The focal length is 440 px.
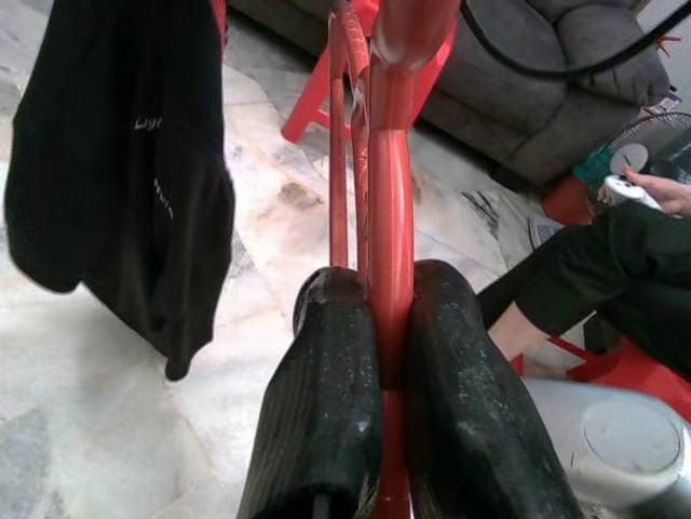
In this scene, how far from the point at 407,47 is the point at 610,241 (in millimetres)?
799

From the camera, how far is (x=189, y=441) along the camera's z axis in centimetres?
75.7

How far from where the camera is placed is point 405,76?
0.237ft

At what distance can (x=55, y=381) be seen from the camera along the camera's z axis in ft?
2.351

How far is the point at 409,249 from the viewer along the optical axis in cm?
8.1

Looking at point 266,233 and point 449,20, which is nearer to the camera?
point 449,20

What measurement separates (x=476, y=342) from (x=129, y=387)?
834 millimetres

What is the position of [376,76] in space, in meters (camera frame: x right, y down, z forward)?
(0.004, -0.031, 0.074)

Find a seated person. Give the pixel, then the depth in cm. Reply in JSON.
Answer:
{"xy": [604, 249], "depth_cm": 74.2}

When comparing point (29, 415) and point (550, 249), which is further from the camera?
point (550, 249)

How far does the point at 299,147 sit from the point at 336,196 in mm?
1207

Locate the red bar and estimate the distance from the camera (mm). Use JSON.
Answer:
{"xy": [393, 163], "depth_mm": 81}

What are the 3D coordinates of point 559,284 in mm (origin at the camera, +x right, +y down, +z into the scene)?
(371, 49, 773)

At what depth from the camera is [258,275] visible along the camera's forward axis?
1.003m

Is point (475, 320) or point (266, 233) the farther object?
point (266, 233)

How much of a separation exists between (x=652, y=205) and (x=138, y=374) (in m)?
0.970

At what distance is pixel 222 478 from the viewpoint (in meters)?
0.749

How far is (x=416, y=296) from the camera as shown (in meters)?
0.079

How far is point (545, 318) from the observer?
78.6 cm
